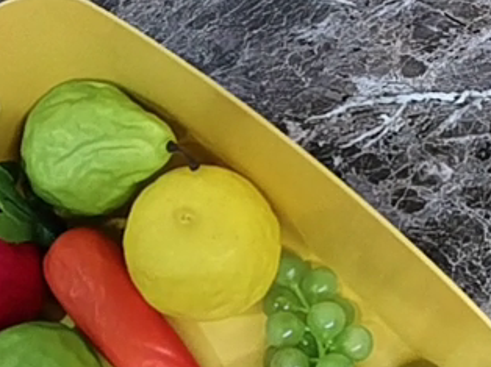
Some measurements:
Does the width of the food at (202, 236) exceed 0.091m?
No

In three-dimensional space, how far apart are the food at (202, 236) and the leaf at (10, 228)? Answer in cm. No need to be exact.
Close to 10cm.

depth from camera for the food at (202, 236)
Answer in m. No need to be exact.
The camera is 0.23m from the food at (202, 236).

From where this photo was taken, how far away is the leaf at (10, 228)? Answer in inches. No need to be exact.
Looks like 10in.

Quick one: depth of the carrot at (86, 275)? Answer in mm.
Close to 261mm.

